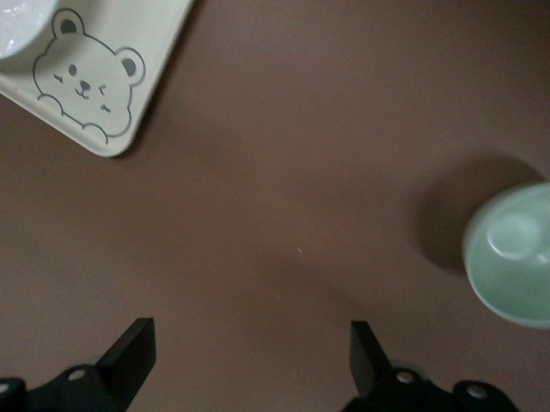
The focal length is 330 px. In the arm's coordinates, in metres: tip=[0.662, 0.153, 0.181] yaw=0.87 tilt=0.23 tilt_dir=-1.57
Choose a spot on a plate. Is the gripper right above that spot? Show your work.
Plate: pixel (16, 26)
Where the gripper would land: (295, 221)
Offset right in the image ≈ -0.271 m
Offset up in the image ≈ 0.189 m
Image right, in the arm's axes = (cos(yaw), sin(yaw)) = (cos(0.87), sin(0.87)) = (0.645, 0.764)
Image up, in the arm's axes = (-sin(yaw), cos(yaw)) = (-0.764, 0.645)
Move = offset right * image right + offset up * image up = -0.271 * (0.645, 0.764) + 0.189 * (-0.764, 0.645) = (-0.319, -0.085) m
New position = tip + move = (0.662, 0.153) + (-0.319, -0.085) = (0.343, 0.068) m
Distance to move = sqrt((-0.319)^2 + (-0.085)^2) = 0.330 m
Lined up (within 0.02 m)? 0.330 >= 0.02, so no
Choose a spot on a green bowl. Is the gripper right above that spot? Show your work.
Green bowl: pixel (515, 257)
Where the gripper would land: (295, 221)
Offset right in the image ≈ 0.198 m
Offset up in the image ≈ -0.022 m
Image right, in the arm's axes = (cos(yaw), sin(yaw)) = (cos(0.87), sin(0.87)) = (0.645, 0.764)
Image up, in the arm's axes = (-sin(yaw), cos(yaw)) = (-0.764, 0.645)
Move = offset right * image right + offset up * image up = 0.198 * (0.645, 0.764) + (-0.022) * (-0.764, 0.645) = (0.145, 0.137) m
New position = tip + move = (0.662, 0.153) + (0.145, 0.137) = (0.807, 0.290) m
Distance to move = sqrt(0.145^2 + 0.137^2) = 0.199 m
Lined up (within 0.02 m)? 0.199 >= 0.02, so no
